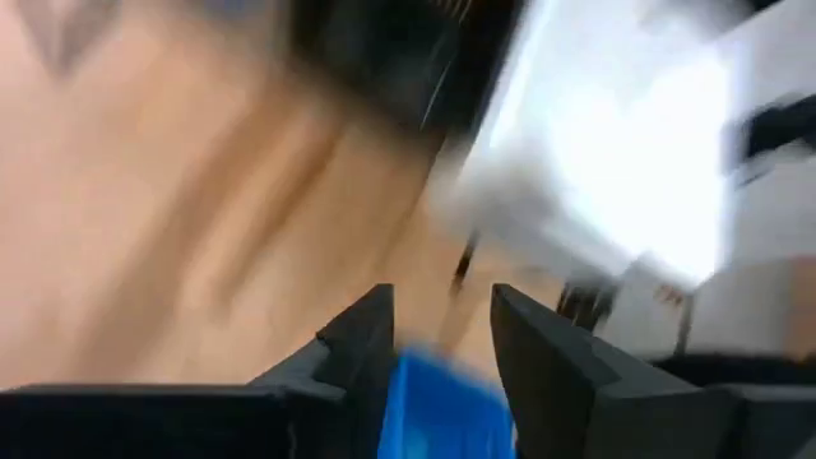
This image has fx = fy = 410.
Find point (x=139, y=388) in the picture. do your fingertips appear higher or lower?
higher
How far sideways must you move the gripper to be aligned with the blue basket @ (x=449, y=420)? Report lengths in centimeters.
right 2.6 centimetres
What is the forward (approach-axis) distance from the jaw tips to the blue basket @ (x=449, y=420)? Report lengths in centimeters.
approx. 21.0 centimetres
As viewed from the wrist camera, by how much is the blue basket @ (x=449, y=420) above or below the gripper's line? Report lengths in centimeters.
down 24.4 centimetres
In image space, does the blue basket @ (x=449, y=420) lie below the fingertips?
yes
